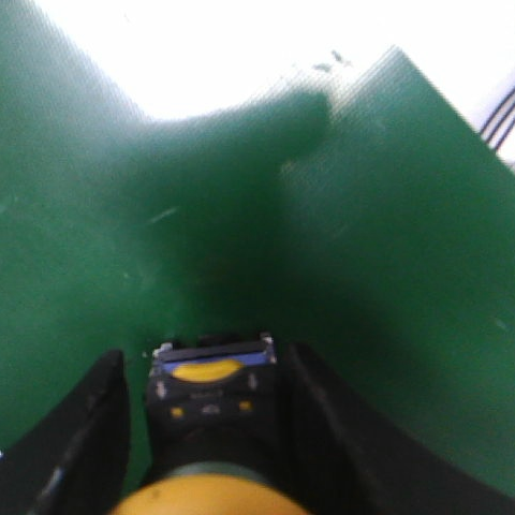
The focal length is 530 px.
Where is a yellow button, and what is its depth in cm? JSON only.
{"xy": [196, 372], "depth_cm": 10.5}
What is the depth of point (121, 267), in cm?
14.0
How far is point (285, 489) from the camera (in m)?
0.089
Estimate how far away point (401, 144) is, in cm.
13.2
